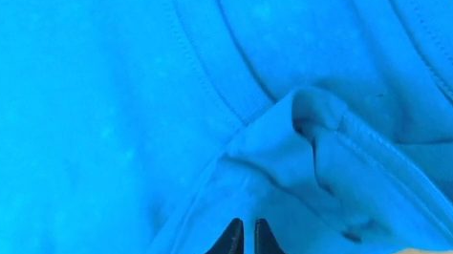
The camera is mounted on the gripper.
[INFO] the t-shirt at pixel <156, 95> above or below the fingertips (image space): above
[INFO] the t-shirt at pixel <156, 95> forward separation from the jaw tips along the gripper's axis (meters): 0.051
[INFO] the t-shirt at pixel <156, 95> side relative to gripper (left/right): left
